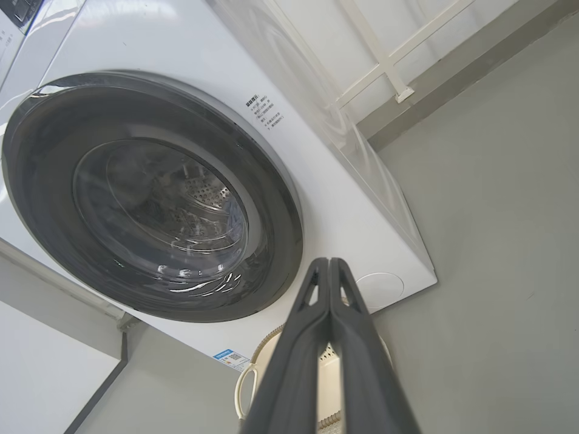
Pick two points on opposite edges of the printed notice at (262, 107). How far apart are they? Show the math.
Real size ~ 4.5 cm
Edges: (253, 96), (276, 125)
Size in the image = sqrt((276 - 253)**2 + (125 - 96)**2) = 37 px
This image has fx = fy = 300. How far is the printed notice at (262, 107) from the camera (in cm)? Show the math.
Distance = focal length * real size / size in the image = 300 * 4.5 / 37 = 36.5 cm
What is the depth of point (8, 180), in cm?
41.1
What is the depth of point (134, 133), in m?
0.390
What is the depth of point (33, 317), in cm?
126.1
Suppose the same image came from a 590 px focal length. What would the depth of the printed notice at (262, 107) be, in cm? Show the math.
Distance = focal length * real size / size in the image = 590 * 4.5 / 37 = 71.8 cm
